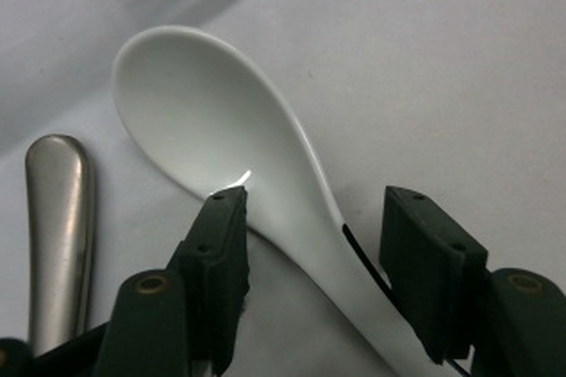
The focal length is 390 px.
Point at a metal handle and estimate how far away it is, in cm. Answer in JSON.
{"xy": [58, 163], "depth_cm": 10.7}
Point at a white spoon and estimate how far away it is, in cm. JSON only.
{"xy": [211, 122], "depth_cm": 9.1}
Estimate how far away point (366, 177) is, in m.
0.114
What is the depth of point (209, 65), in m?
0.086
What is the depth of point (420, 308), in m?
0.074
